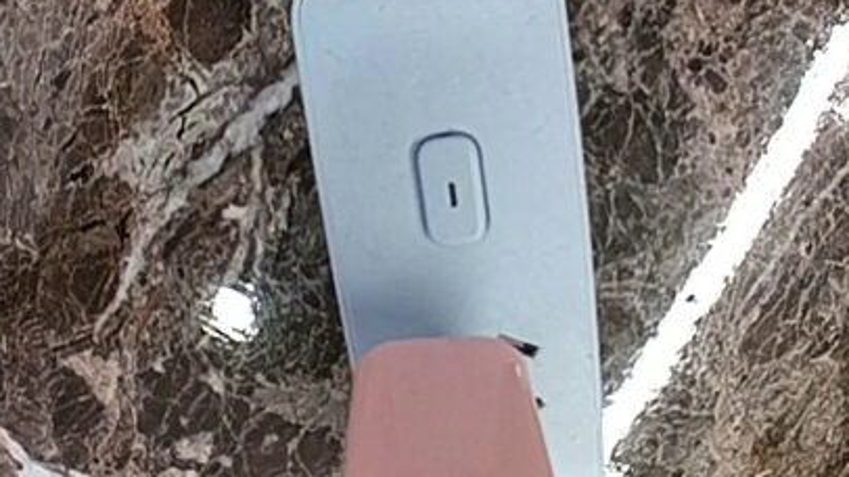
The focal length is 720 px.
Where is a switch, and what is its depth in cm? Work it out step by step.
Position in the image: (450, 176)
Edge pixels: (445, 134), (457, 244)
Size in the image = sqrt((457 - 445)**2 + (244 - 134)**2) = 111 px
Physical size ~ 1.8 cm
Depth = focal length * physical size / size in the image = 720 * 1.8 / 111 = 11.7 cm
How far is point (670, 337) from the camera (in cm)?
15.3
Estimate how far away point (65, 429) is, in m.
0.153
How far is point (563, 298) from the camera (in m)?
0.119
